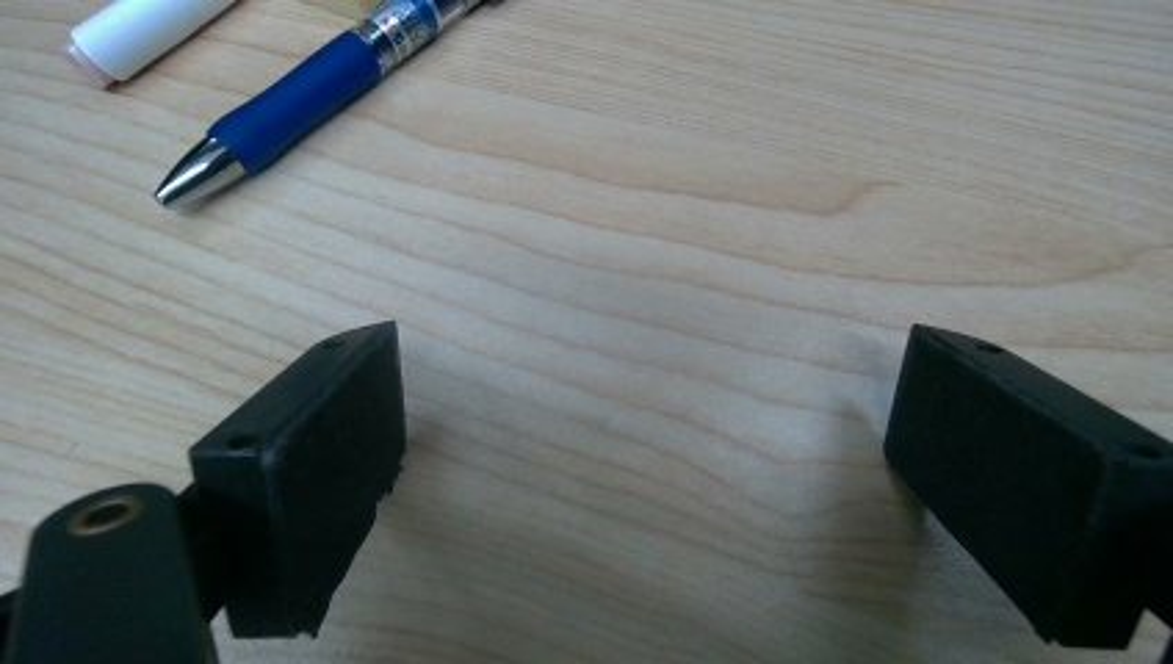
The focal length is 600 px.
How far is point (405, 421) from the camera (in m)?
0.10
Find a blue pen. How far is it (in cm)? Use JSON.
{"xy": [297, 95], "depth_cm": 12.8}
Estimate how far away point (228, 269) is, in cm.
11.8
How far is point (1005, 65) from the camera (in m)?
0.14
